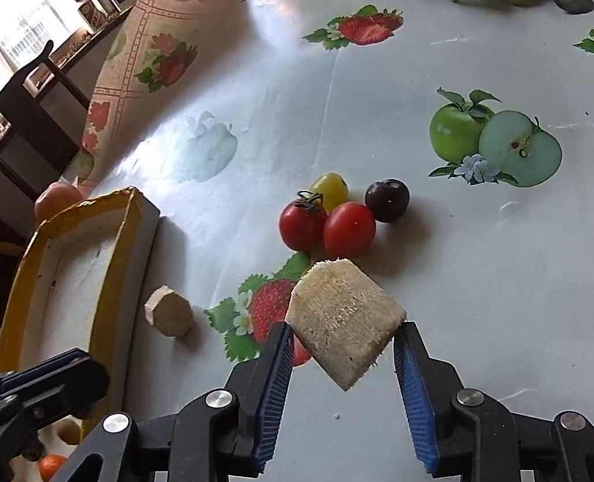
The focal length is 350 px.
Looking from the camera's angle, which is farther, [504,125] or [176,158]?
[176,158]

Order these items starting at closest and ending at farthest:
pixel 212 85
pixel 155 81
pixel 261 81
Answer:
pixel 261 81 → pixel 212 85 → pixel 155 81

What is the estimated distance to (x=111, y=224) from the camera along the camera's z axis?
1.076ft

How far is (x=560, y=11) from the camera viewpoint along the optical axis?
8.42 inches

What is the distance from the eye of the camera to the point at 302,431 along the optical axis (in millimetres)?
164

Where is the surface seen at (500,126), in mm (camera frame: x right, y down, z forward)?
(134, -78, 199)

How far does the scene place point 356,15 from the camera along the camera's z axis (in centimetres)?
29.8

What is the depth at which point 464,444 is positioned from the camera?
63 mm

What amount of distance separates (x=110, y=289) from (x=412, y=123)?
0.812ft

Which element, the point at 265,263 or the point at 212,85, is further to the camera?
the point at 212,85

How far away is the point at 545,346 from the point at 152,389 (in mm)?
240

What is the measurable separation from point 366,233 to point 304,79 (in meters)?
0.174

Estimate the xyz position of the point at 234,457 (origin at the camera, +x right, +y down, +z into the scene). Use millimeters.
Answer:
(-15, 48, 68)

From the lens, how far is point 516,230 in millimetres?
169

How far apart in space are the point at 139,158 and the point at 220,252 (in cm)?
20.3

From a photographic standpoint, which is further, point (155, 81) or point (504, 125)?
point (155, 81)

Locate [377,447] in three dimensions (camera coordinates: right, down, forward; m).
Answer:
(0.035, 0.098, 0.143)

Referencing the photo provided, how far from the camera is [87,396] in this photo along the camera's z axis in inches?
4.82

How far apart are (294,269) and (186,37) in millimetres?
377

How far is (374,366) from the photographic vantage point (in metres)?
0.168

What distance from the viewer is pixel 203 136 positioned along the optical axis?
0.329 m

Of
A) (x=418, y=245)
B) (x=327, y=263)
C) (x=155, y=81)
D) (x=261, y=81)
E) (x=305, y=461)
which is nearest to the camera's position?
(x=327, y=263)

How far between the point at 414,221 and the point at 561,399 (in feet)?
0.428
